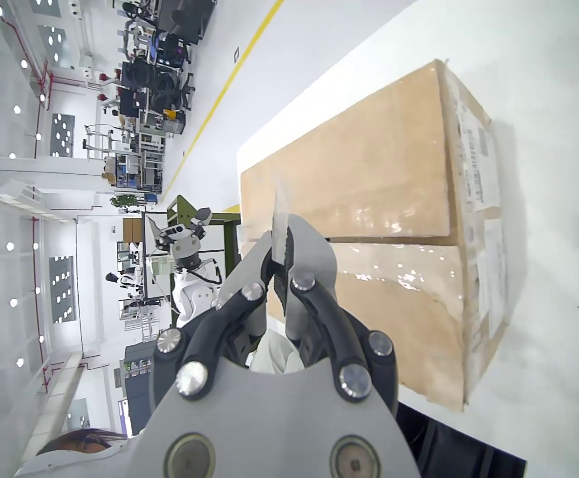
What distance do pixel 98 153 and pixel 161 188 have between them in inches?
64.98

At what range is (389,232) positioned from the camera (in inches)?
6.64

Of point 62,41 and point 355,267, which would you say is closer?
point 355,267

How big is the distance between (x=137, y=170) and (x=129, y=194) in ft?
2.382

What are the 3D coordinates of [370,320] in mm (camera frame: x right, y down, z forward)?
(79, 80, 188)

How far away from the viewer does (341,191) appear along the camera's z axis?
0.204 meters

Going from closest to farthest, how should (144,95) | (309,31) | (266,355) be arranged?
(266,355) < (309,31) < (144,95)

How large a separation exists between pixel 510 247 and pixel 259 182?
1.045 ft

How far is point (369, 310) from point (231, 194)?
2.301 meters

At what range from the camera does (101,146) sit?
17.027ft

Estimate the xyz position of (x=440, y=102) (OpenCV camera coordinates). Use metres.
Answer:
(0.104, -0.084, 0.132)

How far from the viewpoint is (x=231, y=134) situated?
2354mm

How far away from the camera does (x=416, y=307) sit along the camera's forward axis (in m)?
0.156

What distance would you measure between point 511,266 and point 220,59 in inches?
129.93

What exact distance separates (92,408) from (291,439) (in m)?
7.316

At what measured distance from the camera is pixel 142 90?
147.42 inches

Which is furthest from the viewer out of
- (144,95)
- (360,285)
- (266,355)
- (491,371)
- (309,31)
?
(144,95)

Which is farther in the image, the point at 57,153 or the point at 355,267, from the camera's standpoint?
the point at 57,153

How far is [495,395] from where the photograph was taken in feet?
0.741

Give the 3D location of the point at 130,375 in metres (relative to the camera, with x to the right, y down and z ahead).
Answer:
(-3.305, 3.191, 4.472)

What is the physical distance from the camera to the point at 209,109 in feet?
9.680

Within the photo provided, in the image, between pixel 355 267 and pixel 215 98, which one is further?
pixel 215 98

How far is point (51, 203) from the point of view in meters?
5.194
